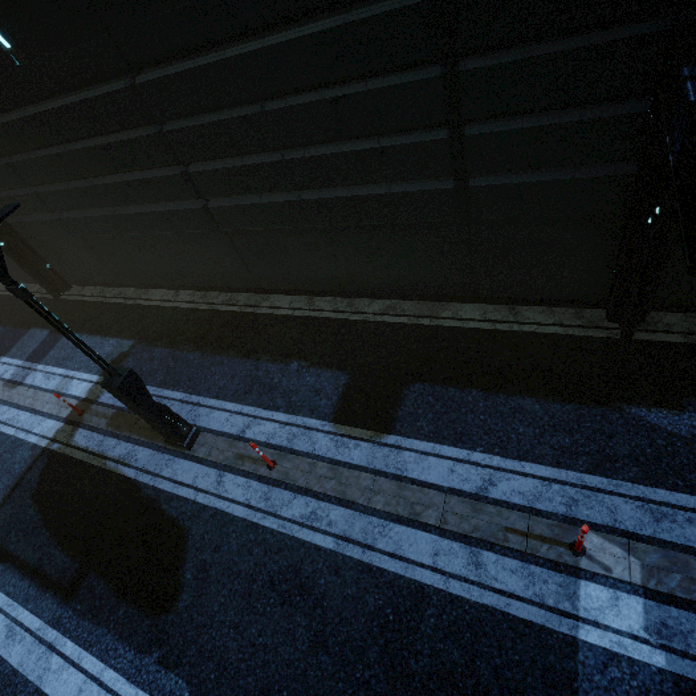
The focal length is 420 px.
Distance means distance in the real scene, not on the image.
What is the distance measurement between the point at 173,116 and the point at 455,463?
857cm

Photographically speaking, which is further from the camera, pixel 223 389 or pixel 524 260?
pixel 223 389

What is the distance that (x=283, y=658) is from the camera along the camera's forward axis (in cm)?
648

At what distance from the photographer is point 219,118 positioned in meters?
7.83

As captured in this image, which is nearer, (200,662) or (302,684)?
(302,684)

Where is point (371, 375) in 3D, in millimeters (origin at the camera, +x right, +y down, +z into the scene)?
(493, 591, 9248)

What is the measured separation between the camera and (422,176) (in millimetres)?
7527

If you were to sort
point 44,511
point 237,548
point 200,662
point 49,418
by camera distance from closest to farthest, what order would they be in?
point 200,662, point 237,548, point 44,511, point 49,418

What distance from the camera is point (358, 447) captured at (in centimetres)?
828

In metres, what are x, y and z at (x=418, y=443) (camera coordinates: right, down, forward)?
(1.27, 1.75, 8.01)

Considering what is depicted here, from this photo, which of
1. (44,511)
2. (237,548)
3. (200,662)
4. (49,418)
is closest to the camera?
(200,662)

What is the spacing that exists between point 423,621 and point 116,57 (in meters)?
11.1

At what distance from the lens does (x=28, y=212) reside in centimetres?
1264

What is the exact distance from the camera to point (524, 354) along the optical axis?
28.1ft

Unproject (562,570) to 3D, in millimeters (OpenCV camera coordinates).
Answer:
(2992, 3114, 6298)

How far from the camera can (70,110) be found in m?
8.79

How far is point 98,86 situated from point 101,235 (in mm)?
5108

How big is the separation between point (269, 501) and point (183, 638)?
2.45 meters

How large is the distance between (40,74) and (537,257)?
36.5ft

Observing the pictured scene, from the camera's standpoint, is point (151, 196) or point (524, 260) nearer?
point (524, 260)

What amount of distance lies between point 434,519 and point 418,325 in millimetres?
4234

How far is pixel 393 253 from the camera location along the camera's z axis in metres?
9.50

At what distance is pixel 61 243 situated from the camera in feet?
45.5
